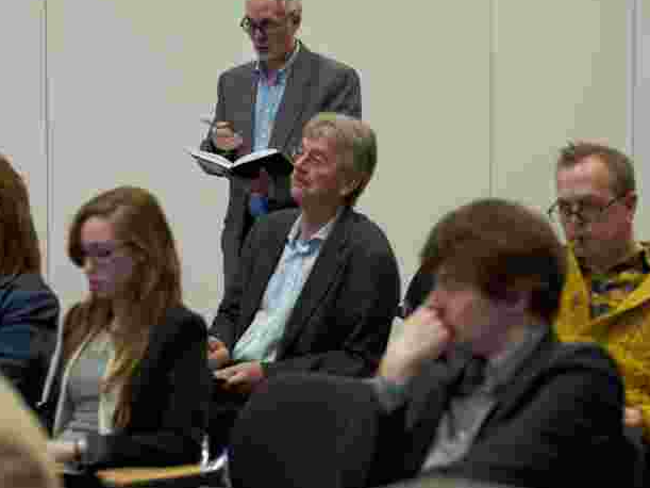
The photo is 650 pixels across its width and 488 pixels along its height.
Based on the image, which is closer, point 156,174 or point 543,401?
point 543,401

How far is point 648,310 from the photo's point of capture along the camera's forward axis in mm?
3231

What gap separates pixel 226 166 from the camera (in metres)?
4.59

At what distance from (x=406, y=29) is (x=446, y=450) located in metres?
4.20

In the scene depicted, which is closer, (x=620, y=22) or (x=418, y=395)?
(x=418, y=395)

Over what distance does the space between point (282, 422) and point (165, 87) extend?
405 centimetres

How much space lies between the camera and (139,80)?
6655 mm

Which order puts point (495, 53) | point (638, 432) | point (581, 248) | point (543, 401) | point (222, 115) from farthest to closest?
point (495, 53)
point (222, 115)
point (581, 248)
point (638, 432)
point (543, 401)

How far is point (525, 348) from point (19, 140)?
503cm

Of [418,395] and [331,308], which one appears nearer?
[418,395]

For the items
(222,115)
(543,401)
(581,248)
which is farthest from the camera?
(222,115)

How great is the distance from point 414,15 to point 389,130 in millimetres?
539

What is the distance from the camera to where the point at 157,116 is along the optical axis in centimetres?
665

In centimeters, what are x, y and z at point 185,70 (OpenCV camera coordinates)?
(-68, -84, 660)

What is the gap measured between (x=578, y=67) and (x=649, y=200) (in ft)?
2.21

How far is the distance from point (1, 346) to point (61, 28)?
12.0 feet

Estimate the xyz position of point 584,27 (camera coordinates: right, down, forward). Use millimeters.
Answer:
(1152, -962, 6120)

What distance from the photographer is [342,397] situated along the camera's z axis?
2.67 meters

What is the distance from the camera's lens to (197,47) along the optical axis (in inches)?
259

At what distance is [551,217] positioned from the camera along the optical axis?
5.33 meters

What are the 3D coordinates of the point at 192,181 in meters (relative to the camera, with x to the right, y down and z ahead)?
(-0.65, -0.30, 6.64)

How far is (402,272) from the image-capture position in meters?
6.39

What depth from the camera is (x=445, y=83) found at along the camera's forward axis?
6308 mm
